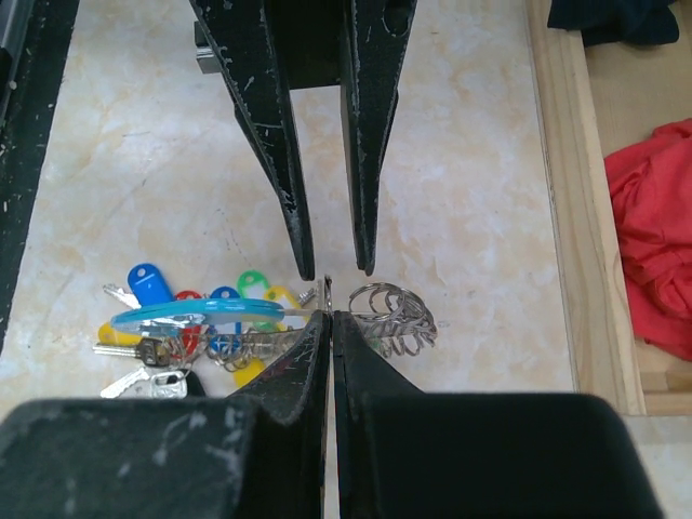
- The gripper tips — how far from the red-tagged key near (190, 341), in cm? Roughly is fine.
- roughly 18 cm
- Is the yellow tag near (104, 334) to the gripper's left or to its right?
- Should be left.
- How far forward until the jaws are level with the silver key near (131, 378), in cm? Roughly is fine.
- 4 cm along the approach axis.
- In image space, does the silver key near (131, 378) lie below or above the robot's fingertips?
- The silver key near (131, 378) appears below the robot's fingertips in the frame.
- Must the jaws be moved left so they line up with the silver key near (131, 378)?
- Yes.
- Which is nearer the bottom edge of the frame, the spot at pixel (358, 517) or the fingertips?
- The spot at pixel (358, 517) is nearer the bottom of the frame than the fingertips.
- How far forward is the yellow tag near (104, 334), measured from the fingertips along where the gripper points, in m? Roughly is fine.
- The yellow tag near (104, 334) is 0.07 m ahead.
